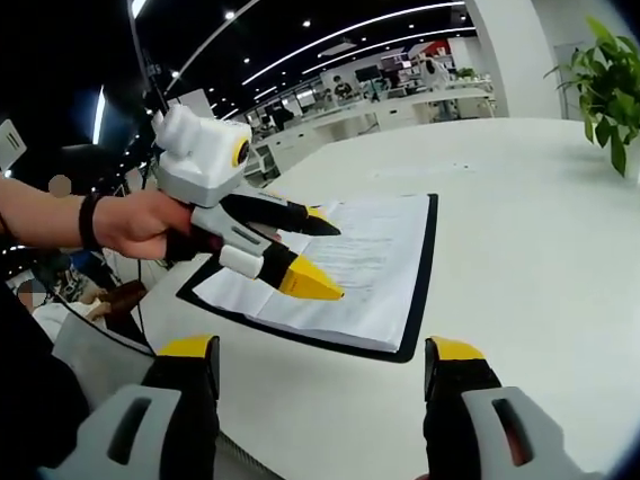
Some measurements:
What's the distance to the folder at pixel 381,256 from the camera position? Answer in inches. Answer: 12.1 inches
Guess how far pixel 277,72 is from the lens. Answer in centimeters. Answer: 464.5 centimeters
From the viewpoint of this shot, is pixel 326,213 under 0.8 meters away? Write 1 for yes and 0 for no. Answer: 1
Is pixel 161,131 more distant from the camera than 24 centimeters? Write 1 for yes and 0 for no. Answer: 0
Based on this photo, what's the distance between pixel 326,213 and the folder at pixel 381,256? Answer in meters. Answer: 0.197 meters
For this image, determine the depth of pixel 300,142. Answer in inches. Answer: 105.3 inches
